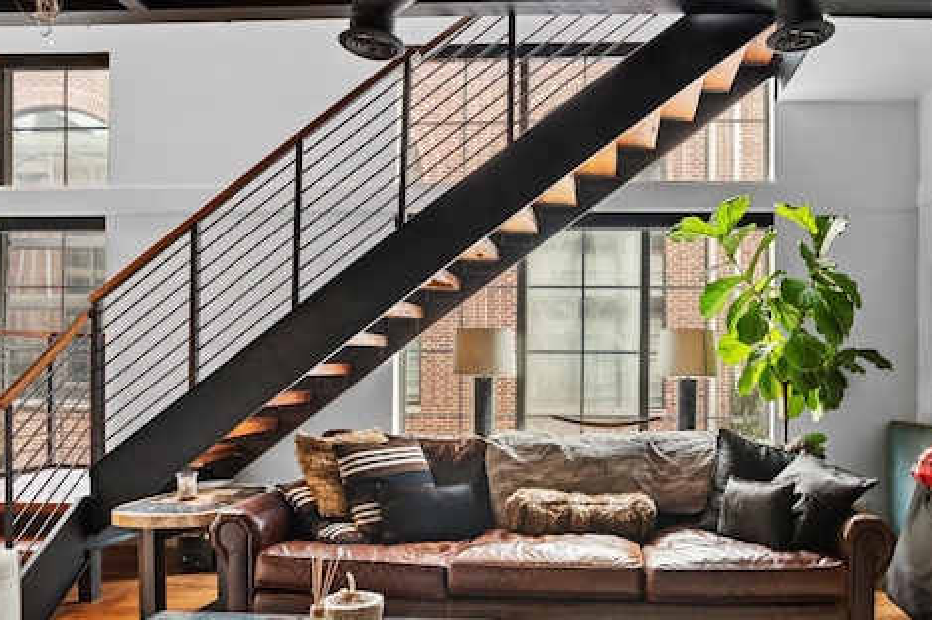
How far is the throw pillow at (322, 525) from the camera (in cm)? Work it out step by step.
Edges: (280, 486), (354, 543)
True span ~ 41.8 cm
Span in the image = sqrt((354 - 280)**2 + (543 - 486)**2) = 93 px
Focal length ~ 830 px
Depth = focal length * true span / span in the image = 830 * 41.8 / 93 = 373.1 cm
